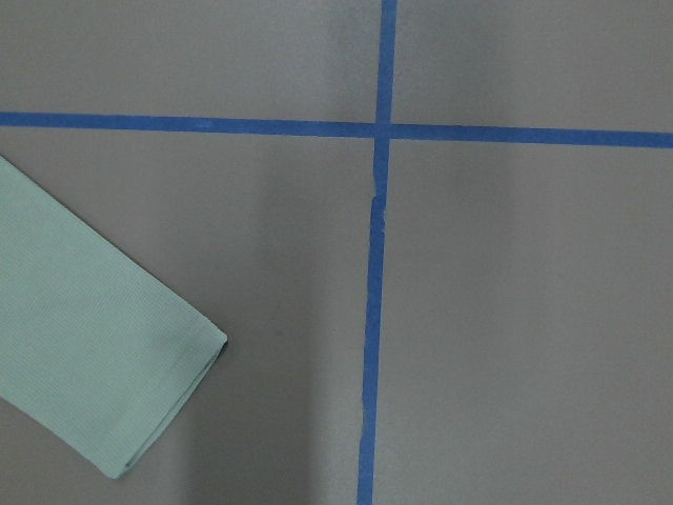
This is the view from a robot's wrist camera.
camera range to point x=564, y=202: 31.7 centimeters
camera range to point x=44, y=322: 33.5 centimeters
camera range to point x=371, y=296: 32.3 centimeters
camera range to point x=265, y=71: 32.9 centimeters
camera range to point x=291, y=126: 32.8 centimeters
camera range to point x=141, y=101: 33.4 centimeters
